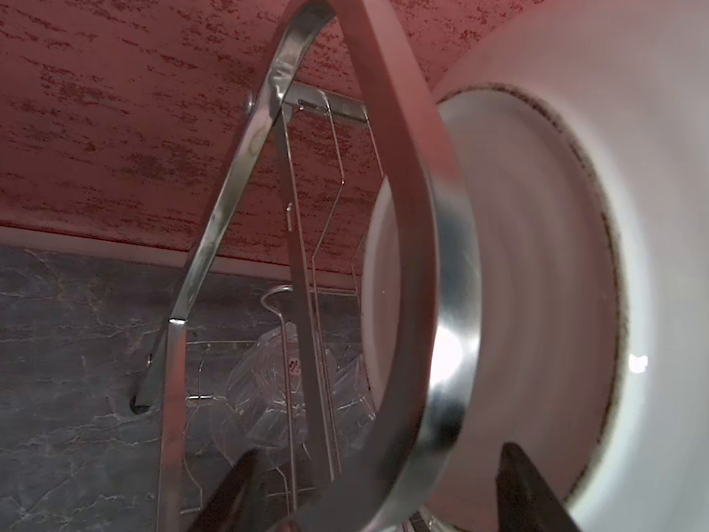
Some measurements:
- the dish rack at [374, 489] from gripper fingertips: 0.6 centimeters
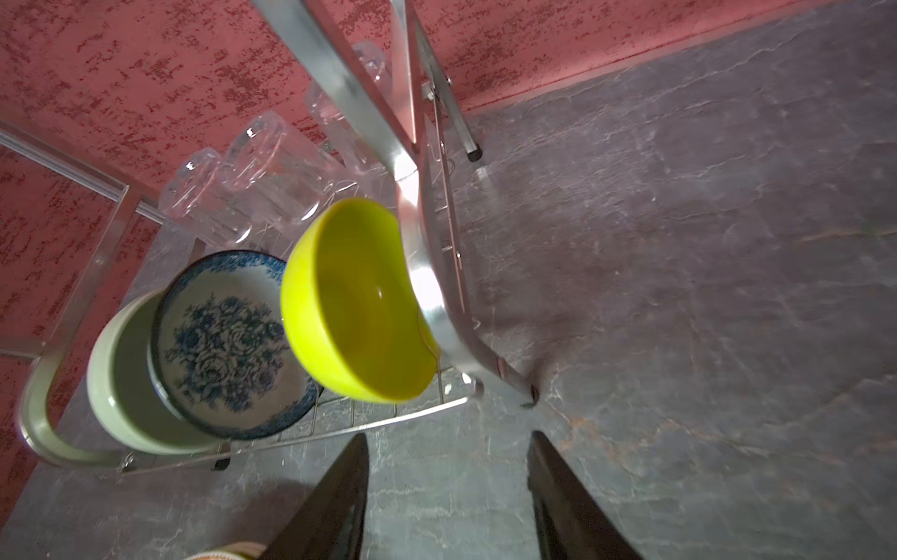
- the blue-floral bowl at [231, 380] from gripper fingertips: 20.0 centimeters
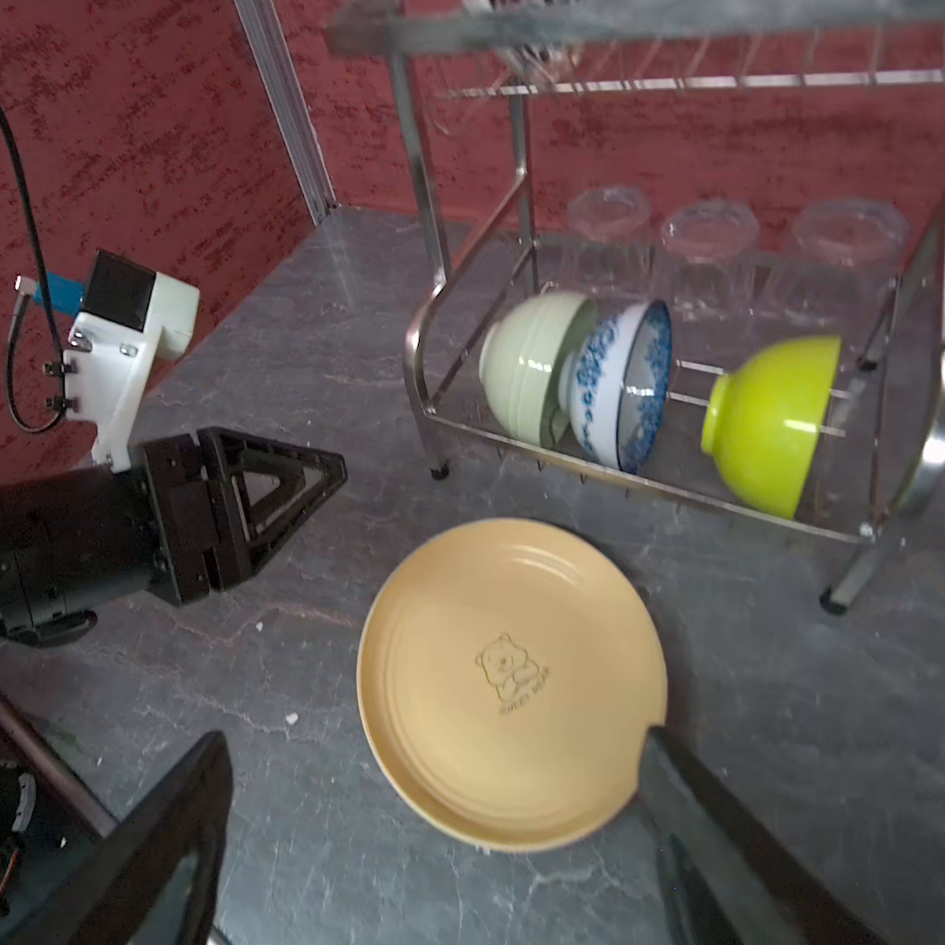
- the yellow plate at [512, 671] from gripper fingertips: 29.9 centimeters
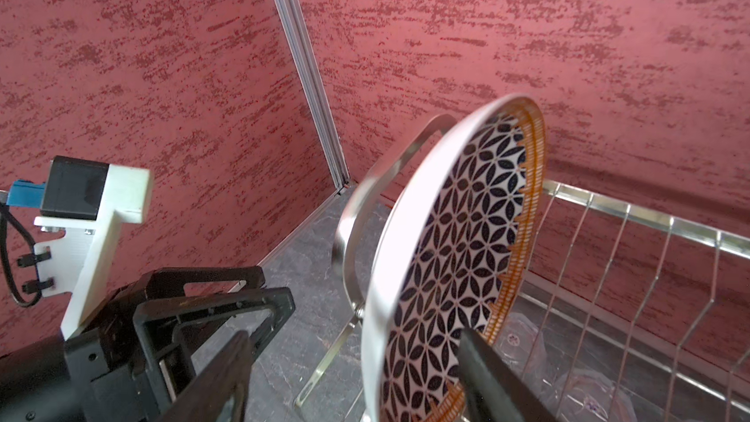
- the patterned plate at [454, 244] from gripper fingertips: 15.0 centimeters
